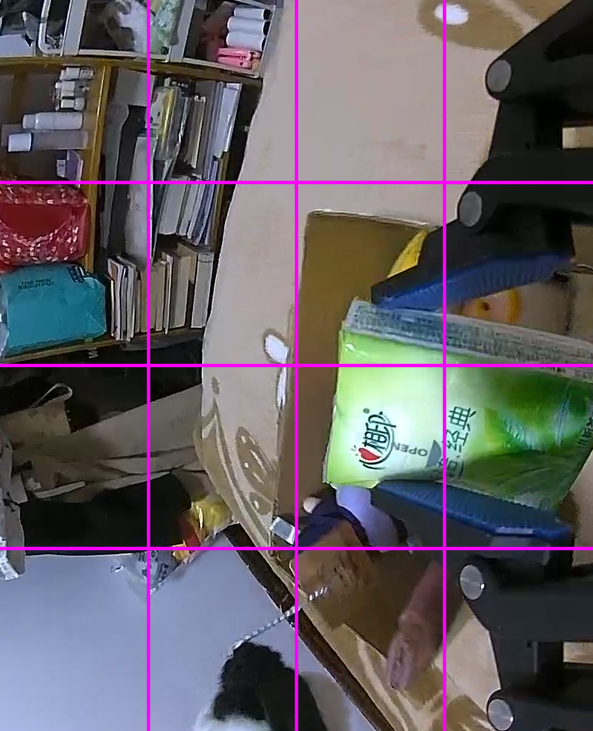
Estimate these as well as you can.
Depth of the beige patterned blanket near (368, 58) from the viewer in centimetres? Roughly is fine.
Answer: approx. 32 centimeters
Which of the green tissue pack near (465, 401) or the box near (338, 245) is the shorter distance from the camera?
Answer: the green tissue pack
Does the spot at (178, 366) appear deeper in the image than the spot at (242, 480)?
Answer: yep
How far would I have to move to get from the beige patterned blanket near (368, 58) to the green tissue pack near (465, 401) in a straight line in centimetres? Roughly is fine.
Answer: approx. 34 centimeters
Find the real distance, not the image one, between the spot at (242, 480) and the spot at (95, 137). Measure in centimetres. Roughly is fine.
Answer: approx. 79 centimeters
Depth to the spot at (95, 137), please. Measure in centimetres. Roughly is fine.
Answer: approx. 85 centimeters
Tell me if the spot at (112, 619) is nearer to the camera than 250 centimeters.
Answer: yep
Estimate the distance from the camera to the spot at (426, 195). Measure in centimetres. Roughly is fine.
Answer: approx. 31 centimeters
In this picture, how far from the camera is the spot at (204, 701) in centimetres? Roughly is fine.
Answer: approx. 93 centimeters
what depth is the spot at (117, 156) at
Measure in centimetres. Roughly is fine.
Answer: approx. 94 centimeters
